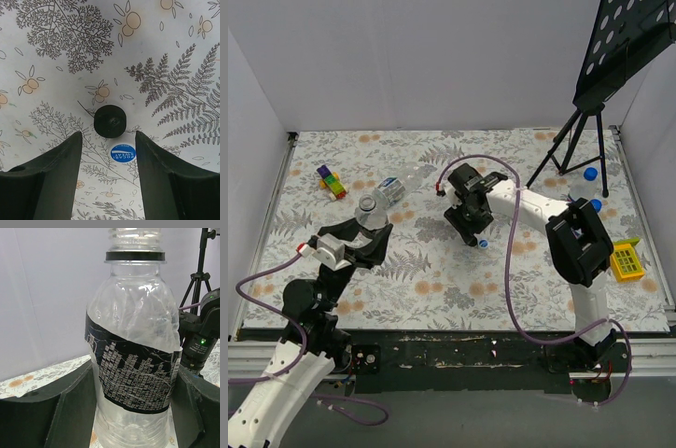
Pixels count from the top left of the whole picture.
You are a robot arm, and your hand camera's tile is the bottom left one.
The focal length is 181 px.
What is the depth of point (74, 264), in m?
0.62
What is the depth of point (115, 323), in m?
0.09
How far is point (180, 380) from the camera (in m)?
0.10
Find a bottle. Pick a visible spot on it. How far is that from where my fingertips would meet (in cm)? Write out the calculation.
Where the fingertips would meet: at (134, 361), depth ≈ 14.9 cm
Bottle: at (132, 319), depth ≈ 8.5 cm
Ahead = object depth - fingertip depth = 8.5 - 14.9 = -6.4 cm
Right of the fingertips ≈ 0.0 cm
Down from the fingertips ≈ -2.7 cm
Straight-line distance = √(ahead² + right² + down²) = √((-6.4)² + 0.0² + (-2.7)²) = 6.9 cm
